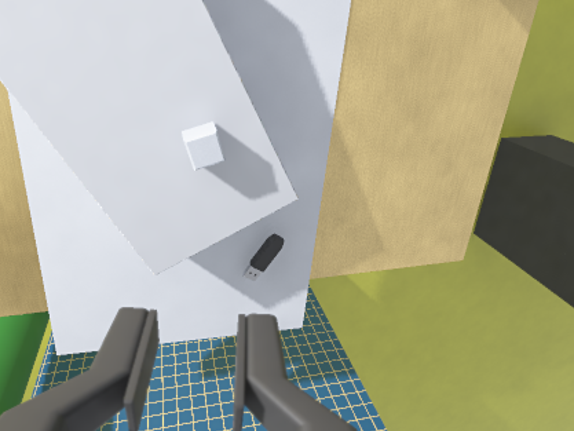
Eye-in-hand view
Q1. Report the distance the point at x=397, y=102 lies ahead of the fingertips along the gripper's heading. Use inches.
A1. About 8 in.

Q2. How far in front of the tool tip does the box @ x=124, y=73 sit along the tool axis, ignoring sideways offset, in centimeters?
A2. The box @ x=124, y=73: 13 cm.

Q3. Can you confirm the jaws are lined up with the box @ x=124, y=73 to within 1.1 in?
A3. No.

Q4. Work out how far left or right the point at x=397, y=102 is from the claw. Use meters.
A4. Just about 0.13 m to the right.

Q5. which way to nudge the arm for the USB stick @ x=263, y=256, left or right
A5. For the USB stick @ x=263, y=256, it's right.

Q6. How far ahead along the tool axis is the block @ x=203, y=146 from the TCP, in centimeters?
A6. 11 cm.

